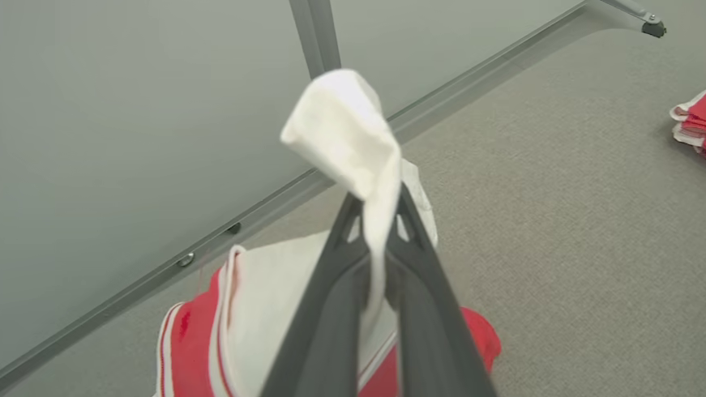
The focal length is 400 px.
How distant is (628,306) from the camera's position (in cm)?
35.8

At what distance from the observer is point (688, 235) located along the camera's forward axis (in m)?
0.38

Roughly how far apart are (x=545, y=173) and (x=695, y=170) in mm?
163

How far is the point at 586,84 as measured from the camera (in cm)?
51.0

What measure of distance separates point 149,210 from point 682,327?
2.041ft

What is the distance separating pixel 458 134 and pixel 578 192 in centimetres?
15.0

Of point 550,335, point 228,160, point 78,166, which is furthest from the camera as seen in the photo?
point 228,160

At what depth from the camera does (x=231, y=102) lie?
52.0 cm

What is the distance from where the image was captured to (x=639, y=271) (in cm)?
37.2

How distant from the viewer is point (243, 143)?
0.58 m

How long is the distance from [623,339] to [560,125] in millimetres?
255

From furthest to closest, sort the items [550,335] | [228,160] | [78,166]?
1. [228,160]
2. [78,166]
3. [550,335]

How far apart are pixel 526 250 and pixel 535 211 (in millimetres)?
51

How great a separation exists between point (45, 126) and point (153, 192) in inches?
6.35

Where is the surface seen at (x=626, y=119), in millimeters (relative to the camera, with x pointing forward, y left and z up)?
(466, -339, 97)

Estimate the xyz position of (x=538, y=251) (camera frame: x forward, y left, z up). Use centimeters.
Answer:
(39.3, -18.6, -5.3)

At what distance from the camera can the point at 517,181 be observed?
1.445 feet

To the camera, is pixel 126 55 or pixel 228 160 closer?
pixel 126 55

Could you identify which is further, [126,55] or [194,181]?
[194,181]

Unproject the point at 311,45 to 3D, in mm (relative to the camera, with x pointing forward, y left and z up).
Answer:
(535, 56, 211)

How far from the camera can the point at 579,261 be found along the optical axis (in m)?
0.39

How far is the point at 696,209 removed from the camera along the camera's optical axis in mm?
392
